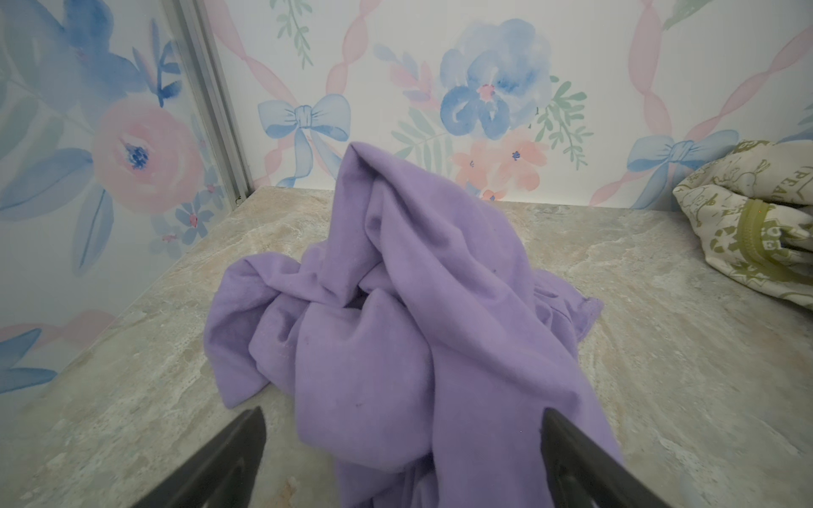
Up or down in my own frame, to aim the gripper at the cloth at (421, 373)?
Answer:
Down
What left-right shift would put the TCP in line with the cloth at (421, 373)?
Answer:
Right 0.012 m
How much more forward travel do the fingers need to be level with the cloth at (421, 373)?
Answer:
0.040 m
